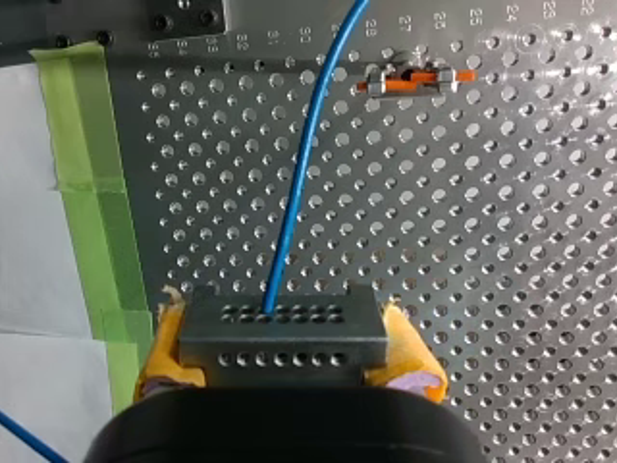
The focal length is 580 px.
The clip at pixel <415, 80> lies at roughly 21 cm from the camera.
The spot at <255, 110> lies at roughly 38 cm from the camera.
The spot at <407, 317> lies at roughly 41 cm from the camera.
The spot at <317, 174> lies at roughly 39 cm from the camera.
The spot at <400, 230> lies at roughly 39 cm from the camera.
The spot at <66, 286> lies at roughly 44 cm from the camera.
